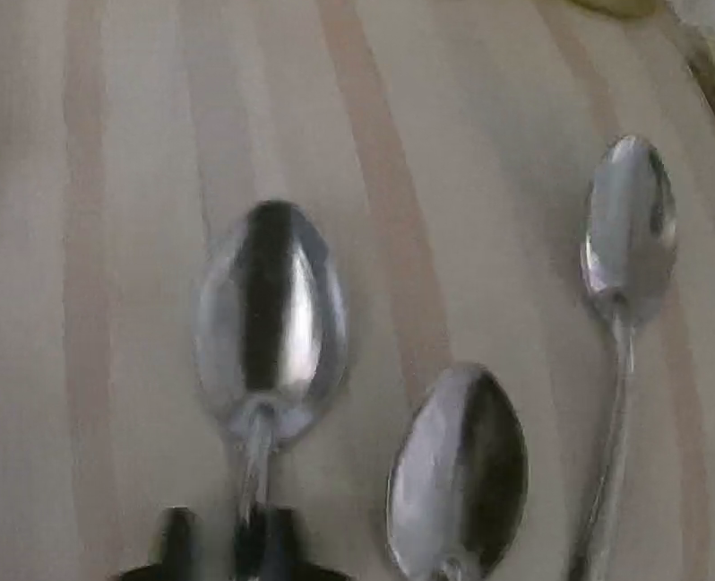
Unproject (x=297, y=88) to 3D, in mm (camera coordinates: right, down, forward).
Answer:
(-14, -56, 146)

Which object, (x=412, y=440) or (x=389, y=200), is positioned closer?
(x=412, y=440)

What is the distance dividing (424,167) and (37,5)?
5.50 inches

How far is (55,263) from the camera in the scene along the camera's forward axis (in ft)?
0.411

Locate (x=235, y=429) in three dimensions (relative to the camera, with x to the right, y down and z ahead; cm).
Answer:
(-2.6, 3.0, 11.5)

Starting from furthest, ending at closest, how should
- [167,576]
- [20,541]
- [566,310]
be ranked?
[566,310]
[20,541]
[167,576]

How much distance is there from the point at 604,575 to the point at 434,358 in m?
0.073

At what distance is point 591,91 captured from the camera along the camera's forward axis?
15.9 cm

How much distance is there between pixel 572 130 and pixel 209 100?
10.4 centimetres

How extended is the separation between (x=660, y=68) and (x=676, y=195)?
0.175 feet

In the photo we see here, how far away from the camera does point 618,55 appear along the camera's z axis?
0.166m

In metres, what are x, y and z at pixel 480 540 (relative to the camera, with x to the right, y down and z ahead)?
(0.028, 0.051, 0.108)

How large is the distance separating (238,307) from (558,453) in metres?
0.084

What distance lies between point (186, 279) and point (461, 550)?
88mm

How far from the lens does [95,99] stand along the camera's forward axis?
0.140 m

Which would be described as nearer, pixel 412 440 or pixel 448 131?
pixel 412 440

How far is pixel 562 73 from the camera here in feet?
0.522

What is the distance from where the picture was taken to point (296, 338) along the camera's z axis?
118 millimetres

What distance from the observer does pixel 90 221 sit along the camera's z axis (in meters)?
0.129

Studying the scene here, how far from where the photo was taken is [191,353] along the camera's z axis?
12.2 cm

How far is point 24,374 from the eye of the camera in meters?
0.116

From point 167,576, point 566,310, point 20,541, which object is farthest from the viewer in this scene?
point 566,310
